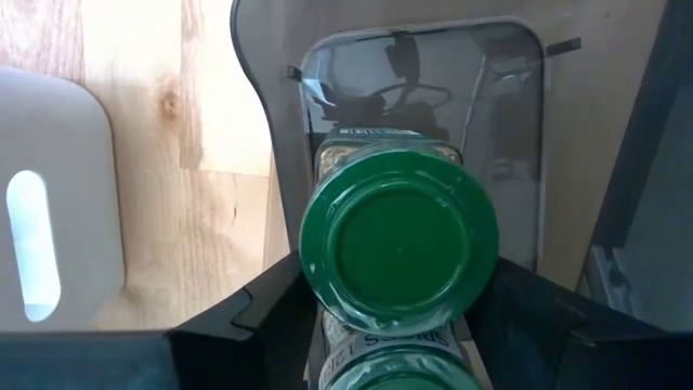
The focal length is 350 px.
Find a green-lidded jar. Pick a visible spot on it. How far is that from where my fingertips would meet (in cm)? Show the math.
Where the fingertips would meet: at (381, 260), depth ≈ 11.0 cm
Green-lidded jar: at (397, 244), depth ≈ 7.3 cm
Forward = object depth - fingertip depth = 7.3 - 11.0 = -3.7 cm
Right of the fingertips ≈ 0.0 cm
Down from the fingertips ≈ -1.0 cm
Total distance = √(forward² + right² + down²) = √((-3.7)² + 0.0² + (-1.0)²) = 3.8 cm
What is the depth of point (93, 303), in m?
0.168
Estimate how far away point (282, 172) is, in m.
0.184
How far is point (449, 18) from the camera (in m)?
0.167
